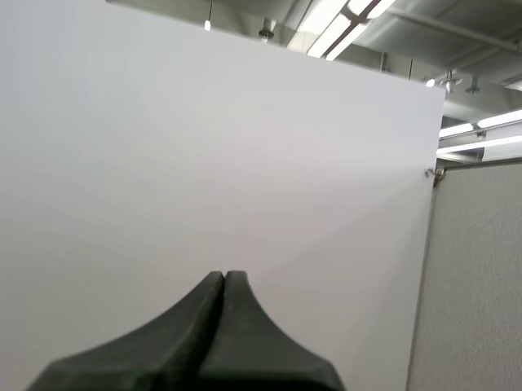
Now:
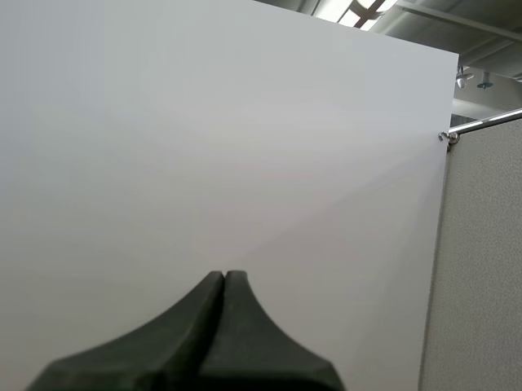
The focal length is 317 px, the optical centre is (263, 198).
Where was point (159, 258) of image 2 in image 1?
[140, 301]
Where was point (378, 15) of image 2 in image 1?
[369, 21]
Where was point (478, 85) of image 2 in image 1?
[466, 90]
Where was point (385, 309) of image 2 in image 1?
[369, 344]
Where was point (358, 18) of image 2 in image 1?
[349, 22]
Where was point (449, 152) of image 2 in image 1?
[435, 187]
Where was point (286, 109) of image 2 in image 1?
[271, 147]
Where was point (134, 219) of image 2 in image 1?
[113, 262]
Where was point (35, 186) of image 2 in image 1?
[7, 230]
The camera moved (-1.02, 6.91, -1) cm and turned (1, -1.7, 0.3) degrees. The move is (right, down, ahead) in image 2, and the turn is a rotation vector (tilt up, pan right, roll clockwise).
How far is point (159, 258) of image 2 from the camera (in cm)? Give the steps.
In image 1: (140, 301)
Lens distortion: small
Without the rotation = (140, 301) rotated by (-1, 1.7, -0.3) degrees = (151, 307)
Parallax in y = 307 − 258 = 49 px
Pixels from centre = 307 − 198 = 109 px
Depth = (focal length × move down − pixels from centre × move ahead) / parallax = (317 × 6.91 − 109 × (-1)) / 49 = (2190.47 − (-109)) / 49 = 2299.47 / 49 = 46.9 cm
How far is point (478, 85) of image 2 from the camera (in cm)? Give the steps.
In image 1: (466, 90)
Lens distortion: small
Without the rotation = (466, 90) rotated by (-1, 1.7, -0.3) degrees = (478, 93)
Parallax in y = 93 − 85 = 8 px, too small to triangulate
Depth ≈ 291.0 cm
